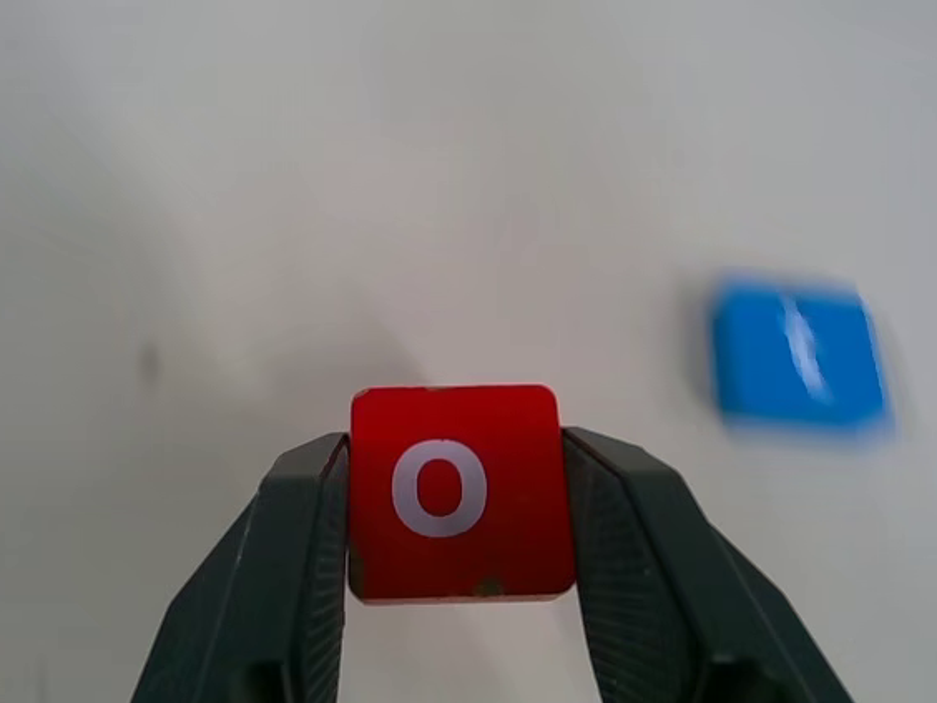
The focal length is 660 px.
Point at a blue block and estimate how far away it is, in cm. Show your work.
Pixel: (798, 358)
Opposite edges: (712, 346), (878, 362)
Size in the image = √((878 − 712)² + (362 − 346)²) = 167 px
Actual size ≈ 3.5 cm
Depth = focal length × actual size ÷ size in the image = 660 × 3.5 ÷ 167 = 13.8 cm
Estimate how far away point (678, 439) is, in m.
0.142
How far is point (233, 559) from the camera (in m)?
0.069
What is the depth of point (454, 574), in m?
0.092
